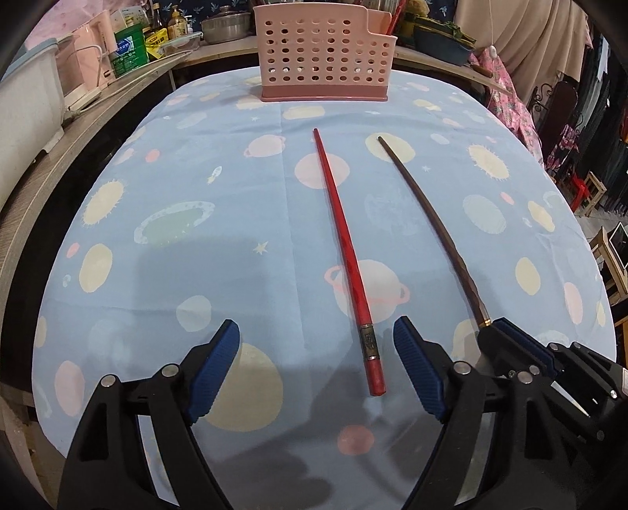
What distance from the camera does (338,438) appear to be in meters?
0.10

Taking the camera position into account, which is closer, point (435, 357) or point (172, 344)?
point (435, 357)

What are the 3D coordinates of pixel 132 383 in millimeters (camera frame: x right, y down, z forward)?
(-71, 51, 64)

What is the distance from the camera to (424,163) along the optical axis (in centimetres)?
21.0

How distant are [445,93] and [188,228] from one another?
51.9cm

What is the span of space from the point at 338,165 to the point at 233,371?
178mm

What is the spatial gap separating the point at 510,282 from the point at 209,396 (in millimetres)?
208

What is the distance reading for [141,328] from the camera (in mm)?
123

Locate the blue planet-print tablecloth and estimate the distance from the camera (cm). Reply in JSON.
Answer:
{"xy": [196, 195], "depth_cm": 18.2}

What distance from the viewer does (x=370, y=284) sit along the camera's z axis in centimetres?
14.4

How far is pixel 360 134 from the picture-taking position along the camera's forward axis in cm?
23.0

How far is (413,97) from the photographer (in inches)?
12.37

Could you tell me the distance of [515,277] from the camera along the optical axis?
0.14 metres

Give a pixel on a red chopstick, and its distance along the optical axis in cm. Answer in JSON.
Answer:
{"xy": [345, 251], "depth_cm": 15.2}

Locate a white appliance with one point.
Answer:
(28,98)

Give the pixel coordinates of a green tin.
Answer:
(128,49)

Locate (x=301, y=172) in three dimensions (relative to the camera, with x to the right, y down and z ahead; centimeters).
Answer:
(-1.1, -6.9, 19.5)

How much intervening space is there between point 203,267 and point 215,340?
6.8 centimetres

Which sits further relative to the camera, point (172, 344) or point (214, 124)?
point (214, 124)

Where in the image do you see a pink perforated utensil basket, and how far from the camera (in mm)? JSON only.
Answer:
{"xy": [323, 54], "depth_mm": 228}

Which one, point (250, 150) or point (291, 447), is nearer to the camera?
point (291, 447)

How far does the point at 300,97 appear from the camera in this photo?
280mm
